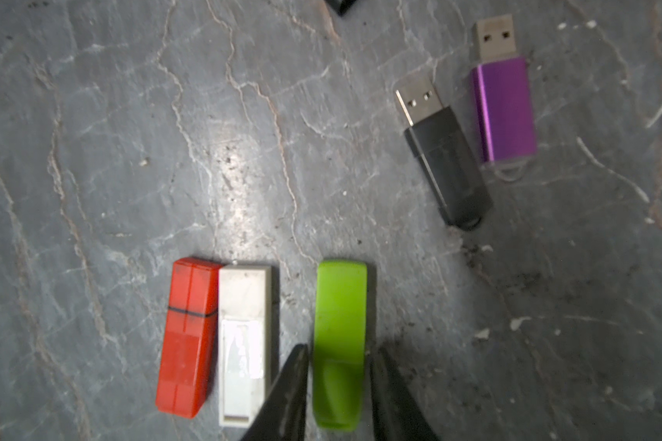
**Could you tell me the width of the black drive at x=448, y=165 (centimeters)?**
1.7 centimeters

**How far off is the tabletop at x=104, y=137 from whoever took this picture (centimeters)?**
10.5 centimeters

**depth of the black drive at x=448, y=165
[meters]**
0.090 meters

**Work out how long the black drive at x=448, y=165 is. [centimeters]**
5.4 centimeters

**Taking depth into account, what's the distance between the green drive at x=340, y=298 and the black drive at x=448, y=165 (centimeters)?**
5.7 centimeters

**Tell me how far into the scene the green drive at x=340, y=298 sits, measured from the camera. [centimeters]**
9.1 centimeters

